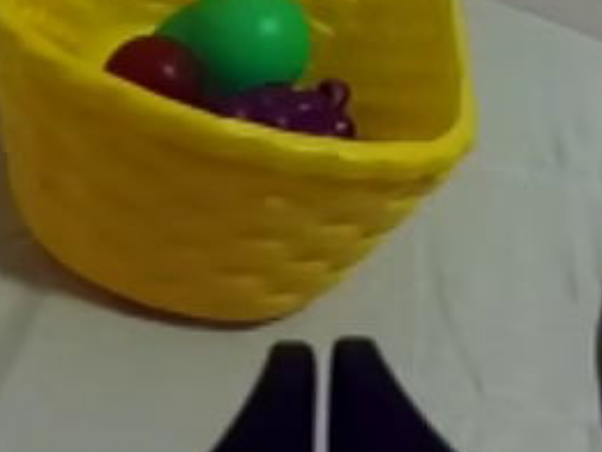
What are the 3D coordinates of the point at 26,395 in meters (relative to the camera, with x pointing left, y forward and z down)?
(0.101, 0.315, 0.064)

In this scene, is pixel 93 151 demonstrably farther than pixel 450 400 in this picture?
No

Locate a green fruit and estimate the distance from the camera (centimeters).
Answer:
[241, 35], 42.3 centimeters

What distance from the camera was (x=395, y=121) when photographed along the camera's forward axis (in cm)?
40.3

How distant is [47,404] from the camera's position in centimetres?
31.6

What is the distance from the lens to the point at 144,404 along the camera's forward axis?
1.073 feet

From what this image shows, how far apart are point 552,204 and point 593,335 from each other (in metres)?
0.099

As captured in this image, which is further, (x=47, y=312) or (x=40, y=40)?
(x=47, y=312)

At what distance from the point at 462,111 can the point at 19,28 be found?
156 millimetres

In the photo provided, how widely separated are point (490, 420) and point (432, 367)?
0.114 feet

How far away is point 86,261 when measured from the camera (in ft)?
1.130

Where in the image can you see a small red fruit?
(155, 65)

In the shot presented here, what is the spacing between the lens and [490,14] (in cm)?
65.5

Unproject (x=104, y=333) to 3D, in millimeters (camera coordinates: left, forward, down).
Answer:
(77, 346, 43)

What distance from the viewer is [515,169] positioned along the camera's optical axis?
1.668ft

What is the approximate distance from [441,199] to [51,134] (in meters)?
0.235

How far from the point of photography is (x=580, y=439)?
1.213ft

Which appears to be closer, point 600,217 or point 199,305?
point 199,305

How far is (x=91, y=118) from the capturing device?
0.285 m
